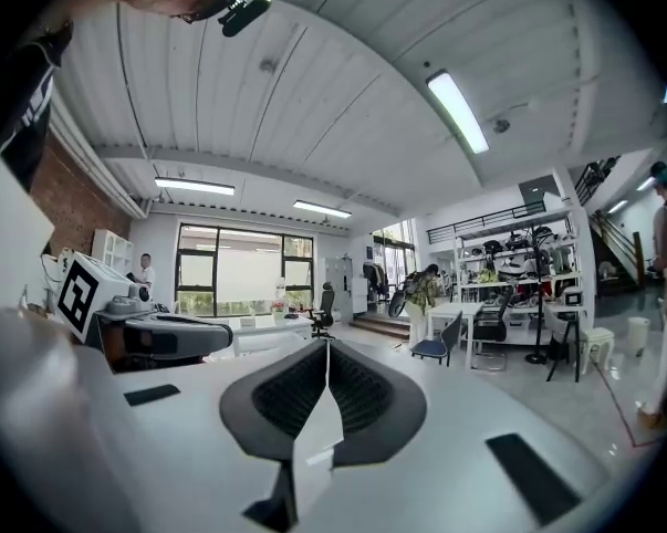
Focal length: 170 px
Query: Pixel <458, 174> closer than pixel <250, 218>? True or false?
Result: True.
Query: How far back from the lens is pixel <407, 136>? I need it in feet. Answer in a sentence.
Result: The distance between the camera and pixel <407, 136> comes out to 5.3 ft.
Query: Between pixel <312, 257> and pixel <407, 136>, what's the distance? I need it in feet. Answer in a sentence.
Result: The Euclidean distance from pixel <312, 257> to pixel <407, 136> measures 12.8 ft.
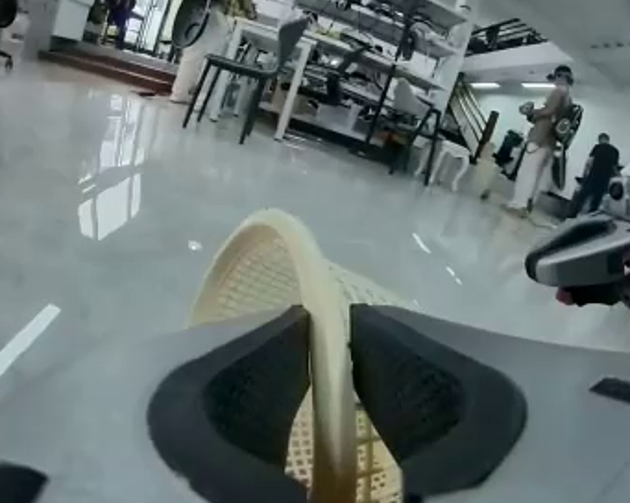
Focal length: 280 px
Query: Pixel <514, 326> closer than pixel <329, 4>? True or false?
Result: True.
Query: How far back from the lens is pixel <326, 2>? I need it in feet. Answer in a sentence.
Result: The distance between the camera and pixel <326, 2> comes out to 6.7 ft.
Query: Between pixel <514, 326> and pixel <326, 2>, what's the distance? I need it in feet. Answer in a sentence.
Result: The Euclidean distance from pixel <514, 326> to pixel <326, 2> measures 10.0 ft.
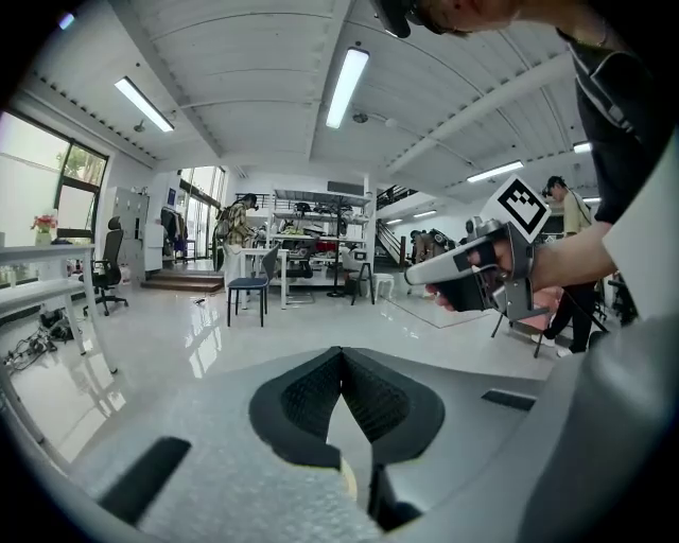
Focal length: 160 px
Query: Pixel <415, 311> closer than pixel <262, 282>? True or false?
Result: False.
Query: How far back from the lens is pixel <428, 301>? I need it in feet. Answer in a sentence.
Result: The distance between the camera and pixel <428, 301> comes out to 8.3 ft.
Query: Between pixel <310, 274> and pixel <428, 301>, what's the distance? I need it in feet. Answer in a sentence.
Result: The Euclidean distance from pixel <310, 274> to pixel <428, 301> measures 6.7 ft.
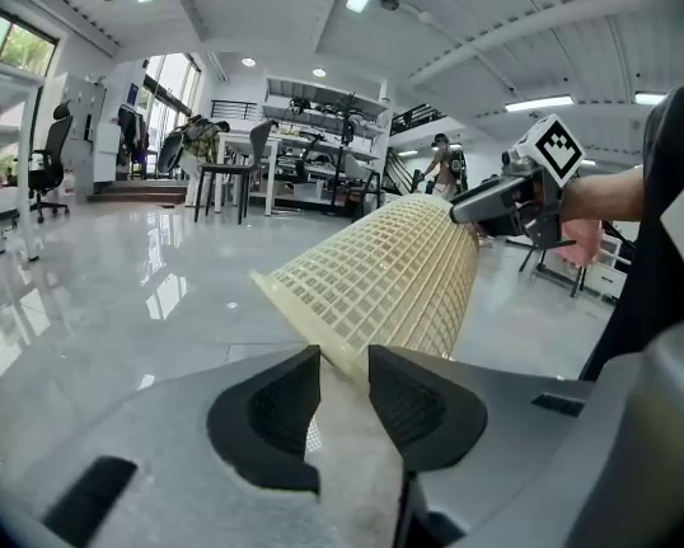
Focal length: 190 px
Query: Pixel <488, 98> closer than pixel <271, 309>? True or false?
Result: False.
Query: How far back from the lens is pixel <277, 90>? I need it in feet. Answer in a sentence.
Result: The distance between the camera and pixel <277, 90> comes out to 6.8 ft.
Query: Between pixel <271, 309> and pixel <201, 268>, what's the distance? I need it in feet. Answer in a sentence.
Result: The Euclidean distance from pixel <271, 309> to pixel <201, 268> measures 1.2 ft.
